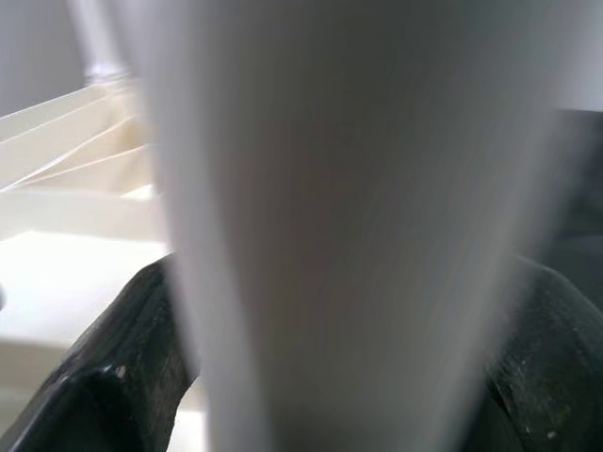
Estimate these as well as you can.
what is distance of the surface at (151, 301) to the camera
I need it in centimetres. Round it. Number only.
=> 7
Estimate depth: the surface at (105, 326). I need it in centimetres. Round it. Number only.
=> 6
Would you say the surface at (153, 298) lies more than 10cm from where the camera is?
=> no
